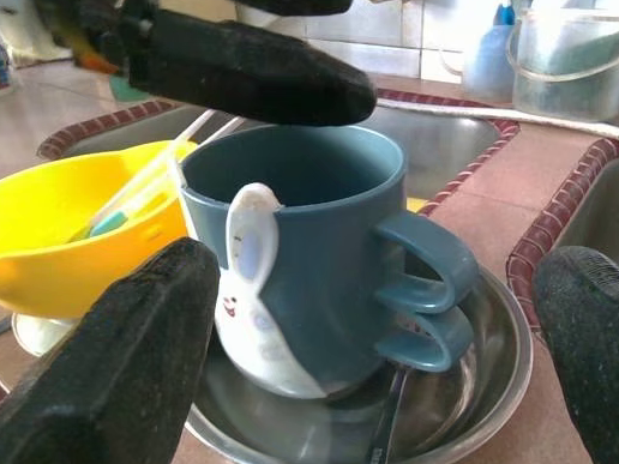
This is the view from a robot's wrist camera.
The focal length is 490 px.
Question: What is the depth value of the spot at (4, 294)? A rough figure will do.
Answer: The depth is 20 cm.

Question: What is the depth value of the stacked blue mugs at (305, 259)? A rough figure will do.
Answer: The depth is 15 cm.

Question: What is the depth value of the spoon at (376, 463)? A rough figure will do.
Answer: The depth is 14 cm.

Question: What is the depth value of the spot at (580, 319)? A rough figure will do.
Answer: The depth is 8 cm.

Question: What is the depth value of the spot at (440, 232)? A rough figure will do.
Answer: The depth is 15 cm.

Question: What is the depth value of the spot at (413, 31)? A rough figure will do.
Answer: The depth is 60 cm.

